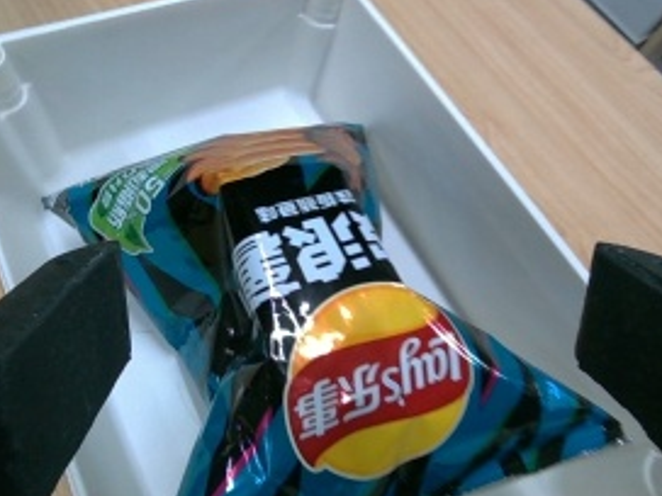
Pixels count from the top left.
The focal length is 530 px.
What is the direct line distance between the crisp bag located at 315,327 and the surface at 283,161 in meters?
0.065 m
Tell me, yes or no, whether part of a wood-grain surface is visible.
Yes, it is.
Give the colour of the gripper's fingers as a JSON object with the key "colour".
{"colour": "black"}
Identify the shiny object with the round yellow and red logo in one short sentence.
It is a bag of Lay's potato chips.
